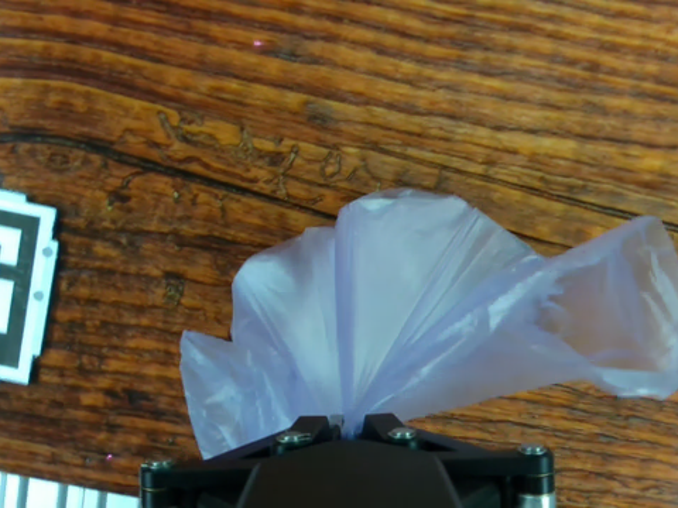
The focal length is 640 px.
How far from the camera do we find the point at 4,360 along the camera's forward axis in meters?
0.616

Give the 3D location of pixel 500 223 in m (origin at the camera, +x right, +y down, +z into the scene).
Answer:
(0.151, -0.028, 0.593)

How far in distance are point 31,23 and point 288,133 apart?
25.5 cm

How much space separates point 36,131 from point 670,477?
2.239 ft

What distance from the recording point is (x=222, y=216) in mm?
603

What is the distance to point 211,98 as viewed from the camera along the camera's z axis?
1.952ft

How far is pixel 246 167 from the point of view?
1.964 feet

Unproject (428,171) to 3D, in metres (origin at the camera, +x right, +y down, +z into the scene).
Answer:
(0.083, -0.077, 0.592)

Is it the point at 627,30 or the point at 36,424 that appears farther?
the point at 36,424

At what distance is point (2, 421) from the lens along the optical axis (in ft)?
2.060

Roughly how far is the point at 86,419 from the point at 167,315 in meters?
0.131

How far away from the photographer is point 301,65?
23.19 inches

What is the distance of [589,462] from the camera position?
606 mm

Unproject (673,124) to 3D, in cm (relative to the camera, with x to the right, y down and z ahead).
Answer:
(30.5, -11.8, 58.0)

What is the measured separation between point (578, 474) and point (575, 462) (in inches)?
0.51

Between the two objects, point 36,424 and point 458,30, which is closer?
point 458,30

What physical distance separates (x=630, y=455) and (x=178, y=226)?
482 millimetres

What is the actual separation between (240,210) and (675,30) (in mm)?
428

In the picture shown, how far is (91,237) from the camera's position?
0.610 meters

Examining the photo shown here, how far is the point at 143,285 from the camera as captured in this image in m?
0.612
